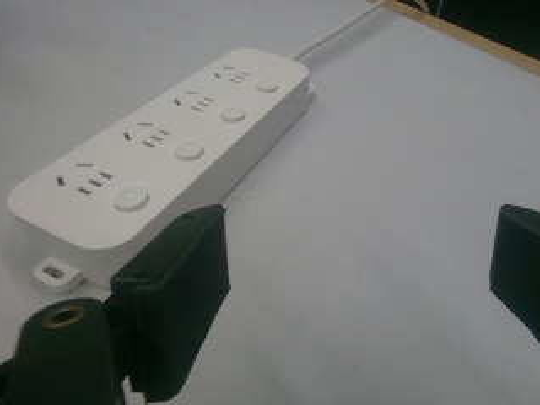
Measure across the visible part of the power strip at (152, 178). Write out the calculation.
Physical span ≈ 19.7 cm
Edges: (38, 249), (308, 82)
Apparent span = √((308 − 38)² + (249 − 82)²) = 317 px
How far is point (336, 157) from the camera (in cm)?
26.1
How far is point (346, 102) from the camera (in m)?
0.314
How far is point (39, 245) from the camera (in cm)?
17.0
